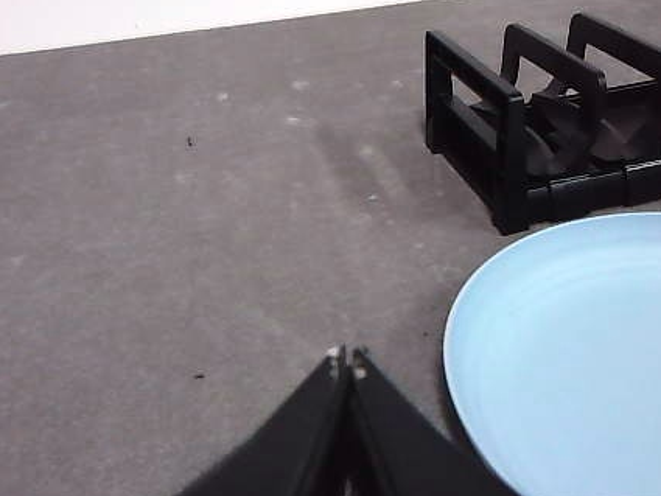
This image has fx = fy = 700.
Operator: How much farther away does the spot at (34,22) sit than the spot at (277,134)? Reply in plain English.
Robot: The extra depth of the spot at (34,22) over the spot at (277,134) is 20.6 cm.
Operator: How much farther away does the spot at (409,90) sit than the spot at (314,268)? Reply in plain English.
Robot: The extra depth of the spot at (409,90) over the spot at (314,268) is 18.7 cm.
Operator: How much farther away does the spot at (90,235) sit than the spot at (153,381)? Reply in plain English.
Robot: The extra depth of the spot at (90,235) over the spot at (153,381) is 10.6 cm.
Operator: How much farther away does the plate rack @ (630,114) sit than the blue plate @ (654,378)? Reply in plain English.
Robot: The extra depth of the plate rack @ (630,114) over the blue plate @ (654,378) is 17.7 cm.
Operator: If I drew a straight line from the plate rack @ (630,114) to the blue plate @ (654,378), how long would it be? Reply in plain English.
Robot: The distance separating the plate rack @ (630,114) and the blue plate @ (654,378) is roughly 23.6 cm.
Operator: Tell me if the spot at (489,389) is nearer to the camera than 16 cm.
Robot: nope
